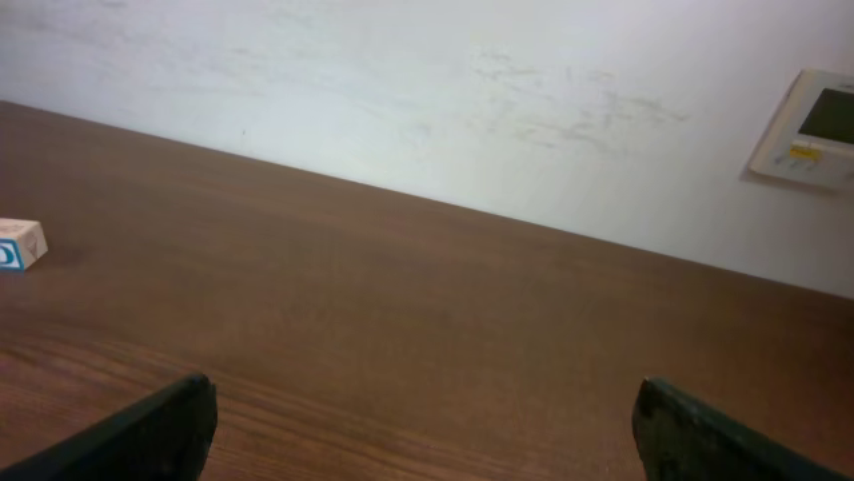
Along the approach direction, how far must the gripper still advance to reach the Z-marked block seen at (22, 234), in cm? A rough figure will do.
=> approximately 24 centimeters
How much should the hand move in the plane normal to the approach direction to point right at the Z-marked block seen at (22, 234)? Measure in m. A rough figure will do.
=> left 0.33 meters and down 0.07 meters
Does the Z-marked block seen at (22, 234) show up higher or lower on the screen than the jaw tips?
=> higher
